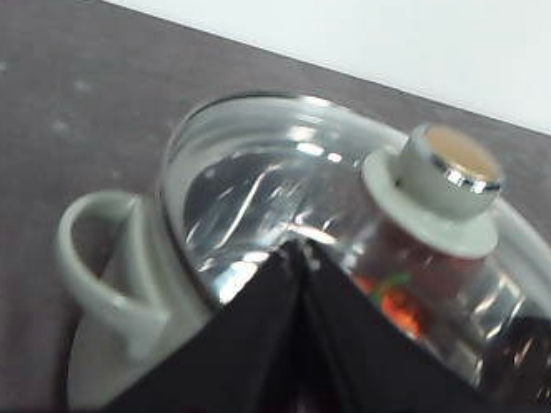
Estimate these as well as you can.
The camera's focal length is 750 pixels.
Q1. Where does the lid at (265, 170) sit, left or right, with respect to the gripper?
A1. left

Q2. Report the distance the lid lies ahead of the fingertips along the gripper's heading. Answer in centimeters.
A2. 26.4 cm

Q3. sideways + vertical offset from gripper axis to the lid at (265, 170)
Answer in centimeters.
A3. 1.9 cm to the left / 10.4 cm down

